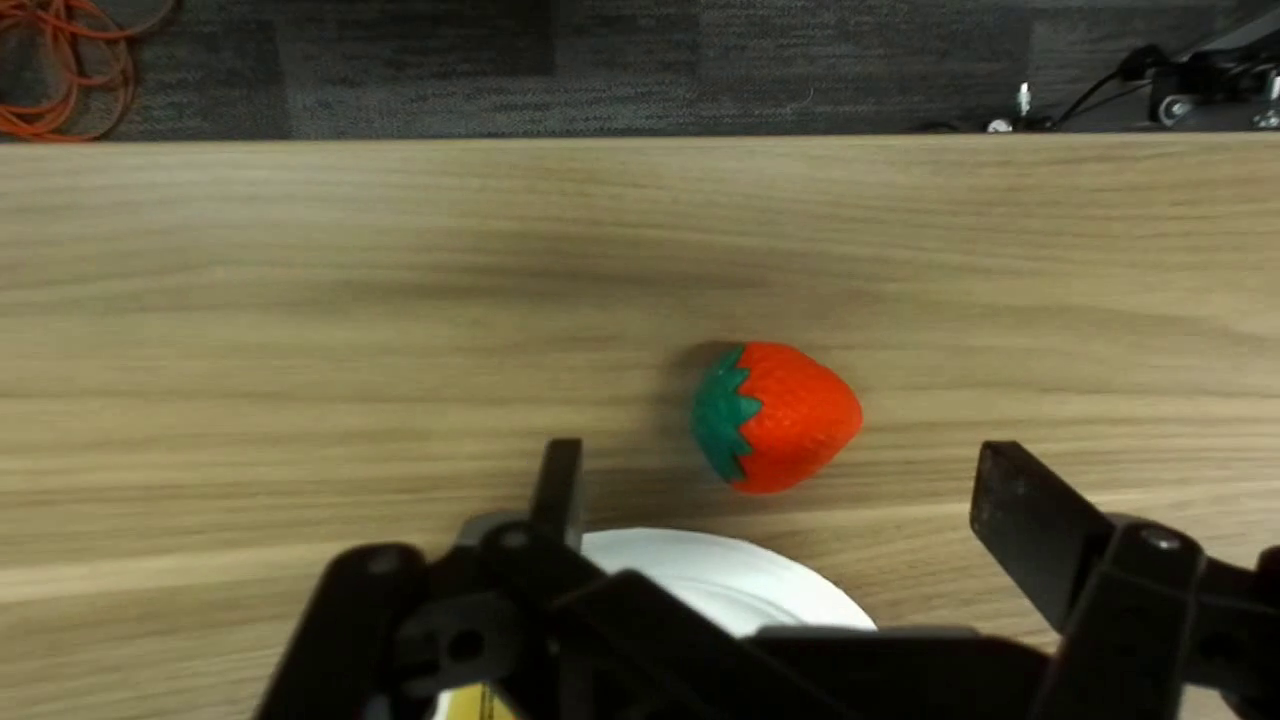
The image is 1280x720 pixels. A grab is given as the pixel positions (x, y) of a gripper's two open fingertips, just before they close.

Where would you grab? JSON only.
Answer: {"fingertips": [[672, 469], [835, 326]]}

